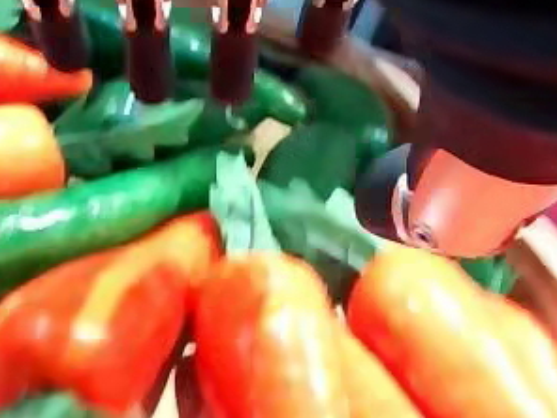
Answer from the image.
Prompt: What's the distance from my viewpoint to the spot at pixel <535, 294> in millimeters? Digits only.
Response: 213

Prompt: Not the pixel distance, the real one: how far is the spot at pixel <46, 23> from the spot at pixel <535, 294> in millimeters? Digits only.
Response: 183

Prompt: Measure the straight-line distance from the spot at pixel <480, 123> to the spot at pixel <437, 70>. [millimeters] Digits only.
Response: 9

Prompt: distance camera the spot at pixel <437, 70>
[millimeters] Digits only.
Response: 80

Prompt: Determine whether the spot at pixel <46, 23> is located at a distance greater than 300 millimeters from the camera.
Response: No.

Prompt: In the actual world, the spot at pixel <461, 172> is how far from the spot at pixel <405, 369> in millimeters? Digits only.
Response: 94

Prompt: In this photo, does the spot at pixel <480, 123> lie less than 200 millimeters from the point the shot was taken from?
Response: Yes.

